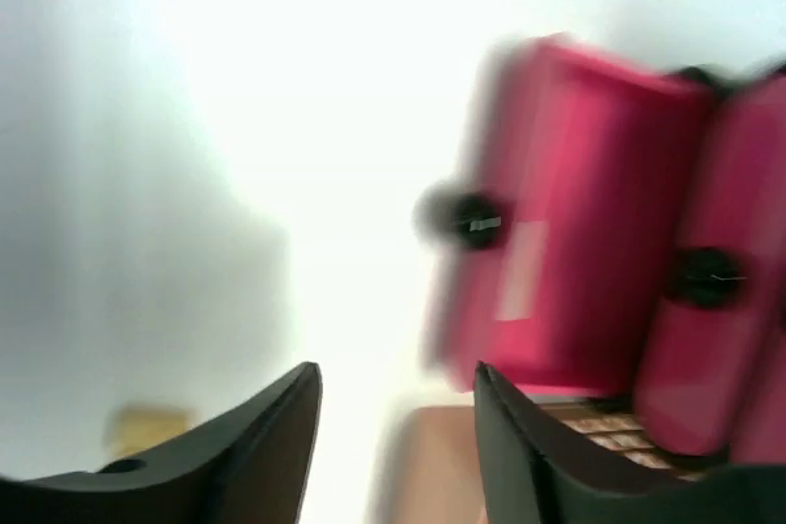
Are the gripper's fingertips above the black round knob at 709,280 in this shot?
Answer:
No.
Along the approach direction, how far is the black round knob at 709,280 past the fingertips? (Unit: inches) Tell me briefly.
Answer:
3.2 in from the fingertips.
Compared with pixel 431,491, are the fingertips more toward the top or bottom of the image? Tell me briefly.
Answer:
The fingertips are nearer the top of the image than pixel 431,491.
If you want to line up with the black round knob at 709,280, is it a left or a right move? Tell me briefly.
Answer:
From what I can see, right.
